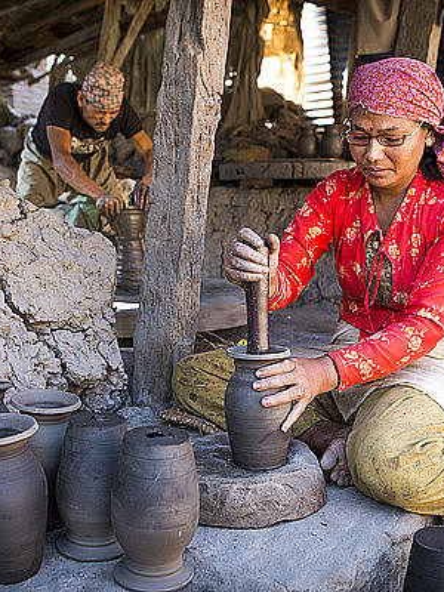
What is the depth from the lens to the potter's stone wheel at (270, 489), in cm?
193.6
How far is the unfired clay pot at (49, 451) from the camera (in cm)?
190.0
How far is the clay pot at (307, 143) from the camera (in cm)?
628.9
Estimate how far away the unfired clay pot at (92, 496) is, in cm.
175.5
